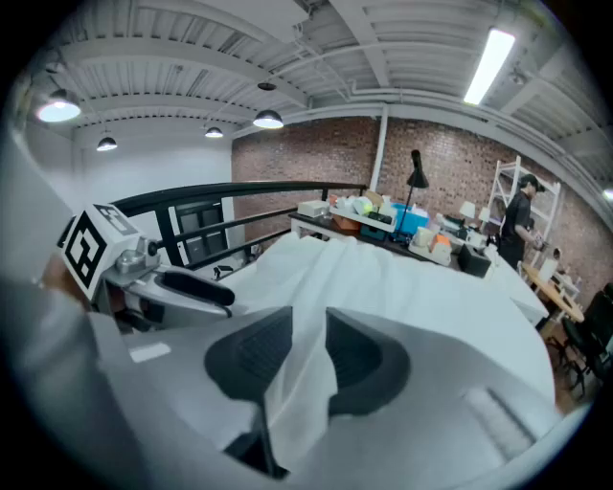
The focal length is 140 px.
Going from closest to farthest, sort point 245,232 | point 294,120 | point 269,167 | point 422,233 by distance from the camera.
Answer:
point 422,233, point 294,120, point 269,167, point 245,232

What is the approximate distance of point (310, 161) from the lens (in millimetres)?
3241

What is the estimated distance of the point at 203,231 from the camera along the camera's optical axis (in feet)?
2.222

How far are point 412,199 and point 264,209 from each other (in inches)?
164.27

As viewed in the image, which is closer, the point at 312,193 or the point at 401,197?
the point at 401,197

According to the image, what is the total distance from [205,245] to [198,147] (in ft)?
12.515

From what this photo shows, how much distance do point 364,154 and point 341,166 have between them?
1.769ft

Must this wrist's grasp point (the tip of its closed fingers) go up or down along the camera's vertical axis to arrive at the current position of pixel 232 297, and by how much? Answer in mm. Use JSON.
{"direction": "down", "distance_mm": 25}

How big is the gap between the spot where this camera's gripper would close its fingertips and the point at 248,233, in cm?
621.2

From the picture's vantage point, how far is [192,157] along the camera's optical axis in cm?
388.0

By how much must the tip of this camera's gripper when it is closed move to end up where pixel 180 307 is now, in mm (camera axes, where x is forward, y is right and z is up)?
(-10, -107, -9)

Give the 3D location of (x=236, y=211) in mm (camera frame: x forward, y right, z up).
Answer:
(5982, -3202, 1187)

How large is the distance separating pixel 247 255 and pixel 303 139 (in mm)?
3973

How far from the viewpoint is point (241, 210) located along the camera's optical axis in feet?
18.508

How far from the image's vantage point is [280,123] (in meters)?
2.107

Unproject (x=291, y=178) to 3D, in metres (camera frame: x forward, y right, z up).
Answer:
(3.722, -0.444, 1.629)

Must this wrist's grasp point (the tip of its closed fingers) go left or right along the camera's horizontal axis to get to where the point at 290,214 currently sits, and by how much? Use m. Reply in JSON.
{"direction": "left", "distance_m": 0.121}

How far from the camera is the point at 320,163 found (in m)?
3.113

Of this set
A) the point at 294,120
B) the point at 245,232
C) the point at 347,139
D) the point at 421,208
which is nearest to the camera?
the point at 421,208

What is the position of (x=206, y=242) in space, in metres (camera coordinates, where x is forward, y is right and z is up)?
(5.315, -4.254, -0.169)

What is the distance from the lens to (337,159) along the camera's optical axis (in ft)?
9.366

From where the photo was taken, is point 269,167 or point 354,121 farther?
point 269,167

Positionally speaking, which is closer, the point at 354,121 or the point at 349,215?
the point at 349,215

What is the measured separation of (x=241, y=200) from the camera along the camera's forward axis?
547.9cm

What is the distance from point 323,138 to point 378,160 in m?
1.411

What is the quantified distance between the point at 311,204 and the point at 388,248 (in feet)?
1.966

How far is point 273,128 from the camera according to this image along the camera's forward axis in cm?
359.0
